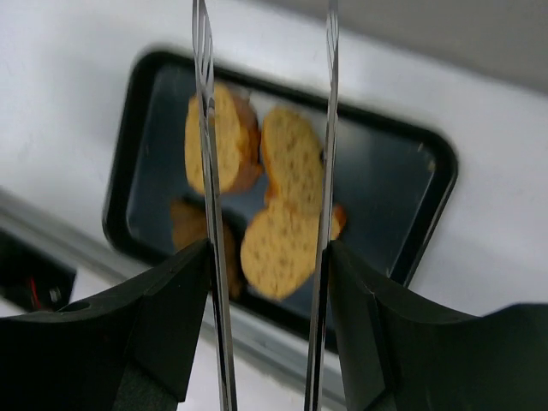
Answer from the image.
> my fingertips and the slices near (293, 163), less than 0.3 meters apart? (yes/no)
Yes
